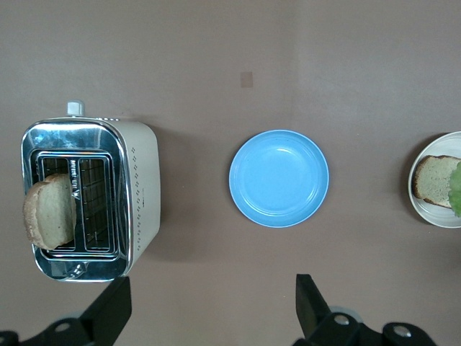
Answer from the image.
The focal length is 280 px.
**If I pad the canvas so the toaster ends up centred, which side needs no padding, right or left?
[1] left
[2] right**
[2]

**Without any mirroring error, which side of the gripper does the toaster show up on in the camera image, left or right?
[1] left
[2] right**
[1]

